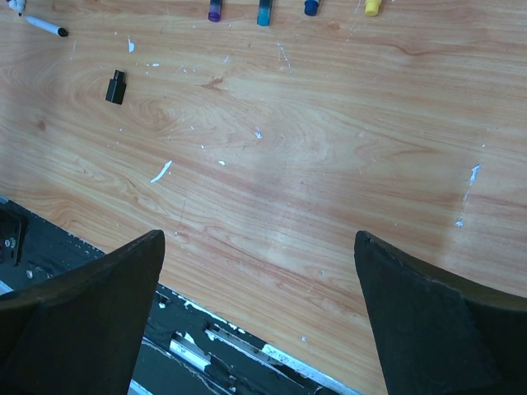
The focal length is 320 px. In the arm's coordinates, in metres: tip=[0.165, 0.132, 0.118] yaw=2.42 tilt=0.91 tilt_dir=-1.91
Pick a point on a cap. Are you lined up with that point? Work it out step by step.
Cap: at (370, 12)
Where the gripper would land if lowered vertically: (314, 215)
Gap right in the picture ≈ 0.041 m
Gap up in the picture ≈ 0.144 m
Picture right, in the arm's axes = (cos(yaw), sin(yaw)) = (cos(2.42), sin(2.42)) = (-0.751, 0.661)
Picture up, in the arm's axes = (-sin(yaw), cos(yaw)) = (-0.661, -0.751)
Move = gap right × picture right + gap up × picture up = 0.041 × (-0.751, 0.661) + 0.144 × (-0.661, -0.751) = (-0.126, -0.081) m
Target = tip + move = (0.165, 0.132) + (-0.126, -0.081) = (0.039, 0.051) m
Length of the move = √((-0.126)² + (-0.081)²) = 0.150 m
Lined up (within 0.02 m)? 0.150 ≥ 0.02, so no
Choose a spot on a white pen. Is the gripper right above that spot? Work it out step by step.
White pen: at (58, 30)
Where the gripper would land if lowered vertically: (314, 215)
Gap right in the picture ≈ -0.303 m
Gap up in the picture ≈ 0.199 m
Picture right, in the arm's axes = (cos(yaw), sin(yaw)) = (cos(2.42), sin(2.42)) = (-0.751, 0.661)
Picture up, in the arm's axes = (-sin(yaw), cos(yaw)) = (-0.661, -0.751)
Move = gap right × picture right + gap up × picture up = -0.303 × (-0.751, 0.661) + 0.199 × (-0.661, -0.751) = (0.096, -0.350) m
Target = tip + move = (0.165, 0.132) + (0.096, -0.350) = (0.261, -0.218) m
Length of the move = √(0.096² + (-0.350)²) = 0.363 m
Lined up (within 0.02 m)? 0.363 ≥ 0.02, so no
